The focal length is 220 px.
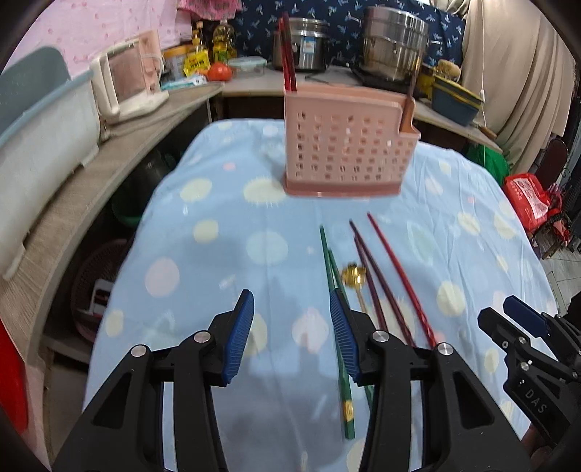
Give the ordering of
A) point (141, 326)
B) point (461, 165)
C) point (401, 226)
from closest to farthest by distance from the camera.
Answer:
point (141, 326)
point (401, 226)
point (461, 165)

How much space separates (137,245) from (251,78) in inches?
29.35

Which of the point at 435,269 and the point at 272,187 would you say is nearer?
the point at 435,269

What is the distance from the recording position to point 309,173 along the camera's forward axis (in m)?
0.29

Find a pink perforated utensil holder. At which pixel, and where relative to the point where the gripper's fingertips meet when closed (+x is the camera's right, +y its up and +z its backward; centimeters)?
[347,145], offset (6.9, 14.5, -12.1)

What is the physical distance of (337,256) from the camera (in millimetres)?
251

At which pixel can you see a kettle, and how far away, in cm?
[127, 84], 39.5 cm

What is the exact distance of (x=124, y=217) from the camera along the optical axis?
501 millimetres

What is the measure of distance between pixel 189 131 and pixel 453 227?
29.87 inches

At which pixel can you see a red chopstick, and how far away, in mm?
(399,272), 236 mm

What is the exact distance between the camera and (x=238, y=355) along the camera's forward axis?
81mm

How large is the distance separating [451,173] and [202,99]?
1.903 ft

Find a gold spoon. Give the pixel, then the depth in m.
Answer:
(354, 276), 0.226 m

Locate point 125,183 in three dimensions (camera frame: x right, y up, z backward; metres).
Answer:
(-0.450, 0.141, -0.472)

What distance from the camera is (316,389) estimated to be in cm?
16.1

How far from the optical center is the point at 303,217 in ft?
0.94

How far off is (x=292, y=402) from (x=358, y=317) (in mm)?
126

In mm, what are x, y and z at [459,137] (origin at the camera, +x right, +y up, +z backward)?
(691, 402, -657)

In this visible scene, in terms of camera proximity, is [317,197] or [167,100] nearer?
[317,197]

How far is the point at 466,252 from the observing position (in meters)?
0.25

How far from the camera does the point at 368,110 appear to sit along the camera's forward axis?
213 millimetres
